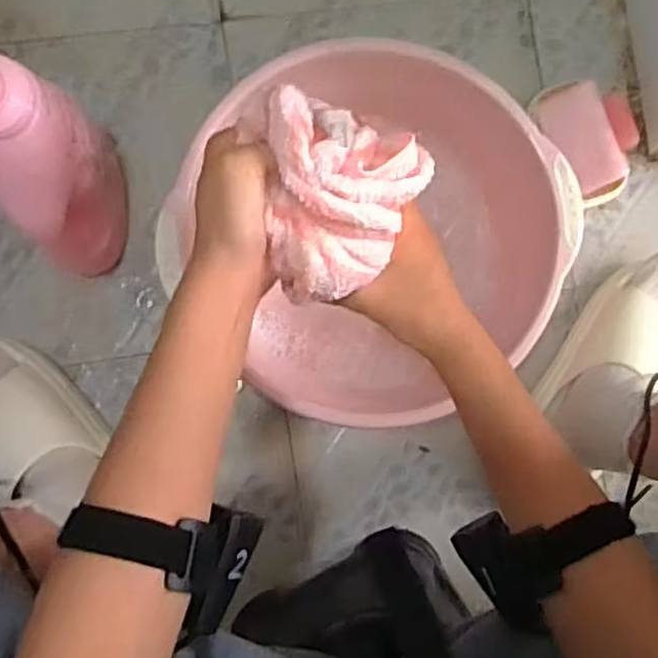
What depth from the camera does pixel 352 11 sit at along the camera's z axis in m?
0.73

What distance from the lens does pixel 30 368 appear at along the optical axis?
657 mm

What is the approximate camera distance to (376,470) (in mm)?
706

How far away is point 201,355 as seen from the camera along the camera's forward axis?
39.6cm

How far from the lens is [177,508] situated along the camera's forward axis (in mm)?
368

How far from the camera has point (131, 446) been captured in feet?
1.24

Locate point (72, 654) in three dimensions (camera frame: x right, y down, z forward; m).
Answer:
(-0.111, 0.142, 0.320)

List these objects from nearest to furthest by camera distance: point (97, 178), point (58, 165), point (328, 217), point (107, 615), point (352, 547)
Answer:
point (107, 615)
point (328, 217)
point (58, 165)
point (97, 178)
point (352, 547)

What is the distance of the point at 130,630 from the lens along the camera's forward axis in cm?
33.8

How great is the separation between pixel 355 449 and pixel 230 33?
0.42m

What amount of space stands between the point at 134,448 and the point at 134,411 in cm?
2.0

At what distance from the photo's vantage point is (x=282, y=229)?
41.2 centimetres

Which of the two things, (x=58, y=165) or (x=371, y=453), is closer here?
(x=58, y=165)

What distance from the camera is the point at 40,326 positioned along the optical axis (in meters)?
0.70

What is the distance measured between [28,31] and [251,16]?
0.20 meters

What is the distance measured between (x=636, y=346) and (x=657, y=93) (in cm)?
24.8

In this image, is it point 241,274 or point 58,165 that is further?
point 58,165

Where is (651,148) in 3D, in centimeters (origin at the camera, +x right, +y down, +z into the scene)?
(32.7, -18.3, 72.2)

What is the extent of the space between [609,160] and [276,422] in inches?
15.80

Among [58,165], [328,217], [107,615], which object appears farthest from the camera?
[58,165]

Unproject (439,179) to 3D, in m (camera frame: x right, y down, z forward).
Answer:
(0.104, -0.139, 0.684)

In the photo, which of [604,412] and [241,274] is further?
[604,412]

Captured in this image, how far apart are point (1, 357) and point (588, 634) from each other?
546 mm
